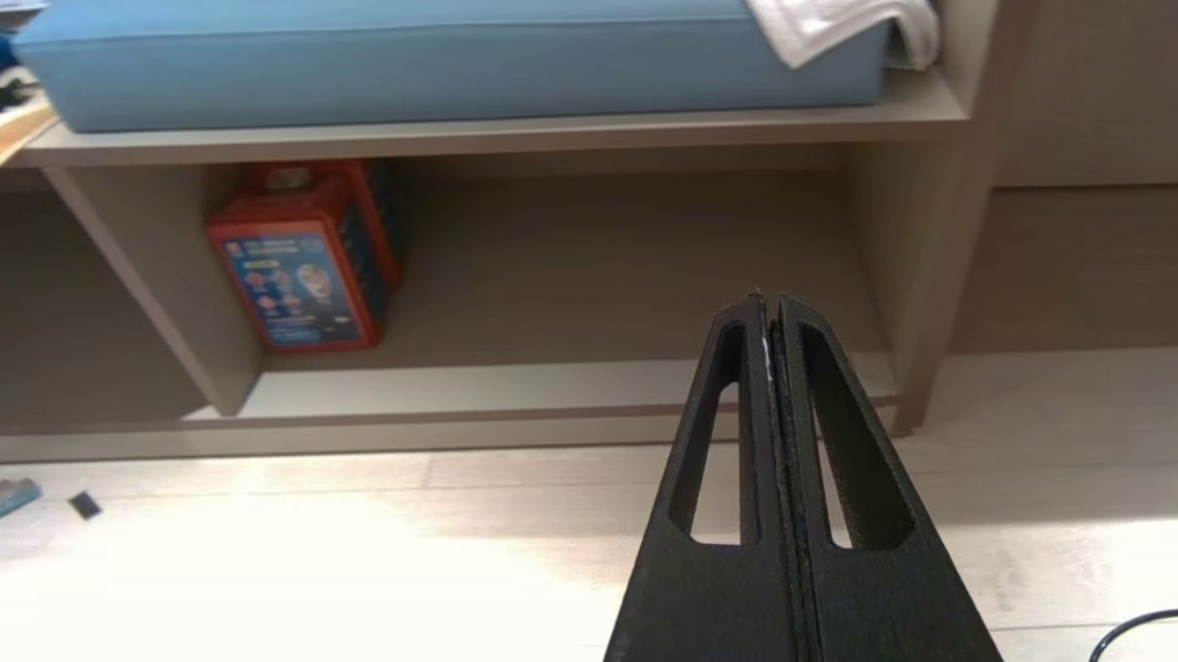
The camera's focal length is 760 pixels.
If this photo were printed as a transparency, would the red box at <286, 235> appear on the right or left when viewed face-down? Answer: right
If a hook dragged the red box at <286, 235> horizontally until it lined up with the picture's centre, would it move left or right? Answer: right
